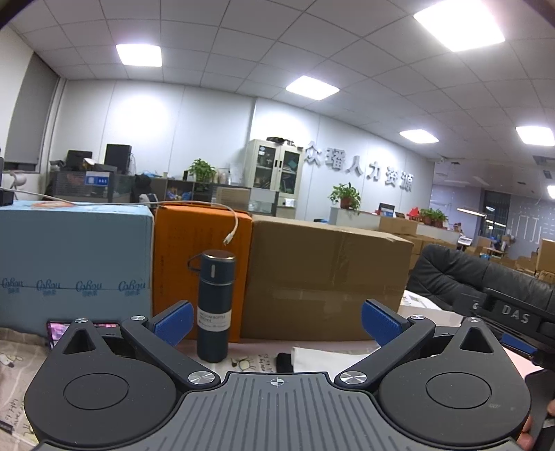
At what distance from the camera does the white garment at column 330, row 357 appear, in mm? I'd estimate 491 mm.
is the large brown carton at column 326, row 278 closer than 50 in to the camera yes
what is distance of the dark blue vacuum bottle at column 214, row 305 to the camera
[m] 0.442 m.
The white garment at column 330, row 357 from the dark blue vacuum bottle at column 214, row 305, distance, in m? My estimate is 0.258 m.
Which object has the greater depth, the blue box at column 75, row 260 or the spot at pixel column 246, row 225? The spot at pixel column 246, row 225 is the farther one.
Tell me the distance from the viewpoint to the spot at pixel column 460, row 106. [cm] 234.6 cm or so.
